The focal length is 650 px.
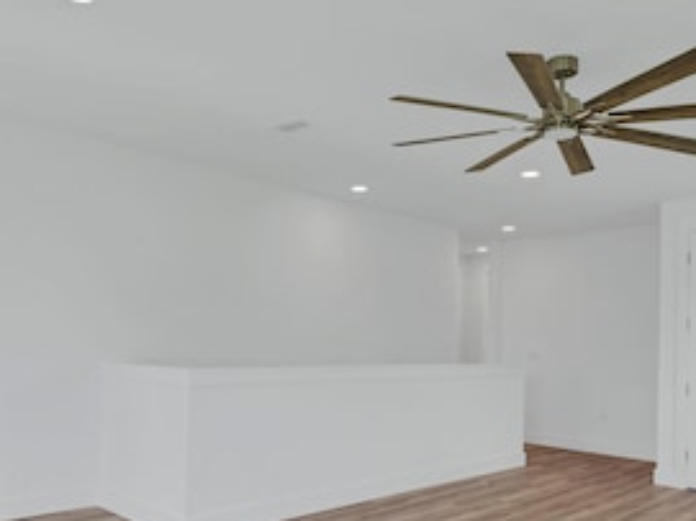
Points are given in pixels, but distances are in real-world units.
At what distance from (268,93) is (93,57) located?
96 cm

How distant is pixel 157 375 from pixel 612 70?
323cm

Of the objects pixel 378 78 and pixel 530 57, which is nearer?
pixel 530 57

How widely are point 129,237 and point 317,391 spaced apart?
75.2 inches

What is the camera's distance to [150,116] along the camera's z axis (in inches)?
178

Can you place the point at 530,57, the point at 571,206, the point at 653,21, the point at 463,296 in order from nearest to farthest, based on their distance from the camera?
the point at 530,57
the point at 653,21
the point at 571,206
the point at 463,296

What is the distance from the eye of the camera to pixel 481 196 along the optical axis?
6436 millimetres

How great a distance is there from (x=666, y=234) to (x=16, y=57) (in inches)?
216

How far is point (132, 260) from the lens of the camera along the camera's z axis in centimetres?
518

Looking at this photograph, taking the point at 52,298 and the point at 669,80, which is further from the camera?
the point at 52,298

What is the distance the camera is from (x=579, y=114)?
3051 millimetres

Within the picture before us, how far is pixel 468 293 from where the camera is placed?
401 inches

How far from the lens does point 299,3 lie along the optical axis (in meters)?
2.97

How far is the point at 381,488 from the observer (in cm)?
511

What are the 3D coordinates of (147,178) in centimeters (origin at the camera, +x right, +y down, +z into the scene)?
(-158, -61, 532)

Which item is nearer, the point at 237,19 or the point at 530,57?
the point at 530,57

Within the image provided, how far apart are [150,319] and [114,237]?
0.69 metres

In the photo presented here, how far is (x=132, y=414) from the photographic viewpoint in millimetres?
4546

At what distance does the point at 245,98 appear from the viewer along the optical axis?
13.5 ft

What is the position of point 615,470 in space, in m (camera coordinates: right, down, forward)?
(2.79, 2.22, 6.50)

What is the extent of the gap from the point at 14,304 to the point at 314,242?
2877 mm

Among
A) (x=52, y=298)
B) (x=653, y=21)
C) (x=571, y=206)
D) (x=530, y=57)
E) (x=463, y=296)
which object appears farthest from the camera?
(x=463, y=296)

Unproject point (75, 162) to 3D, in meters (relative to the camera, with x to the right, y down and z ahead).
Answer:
(-1.98, -0.67, 4.94)
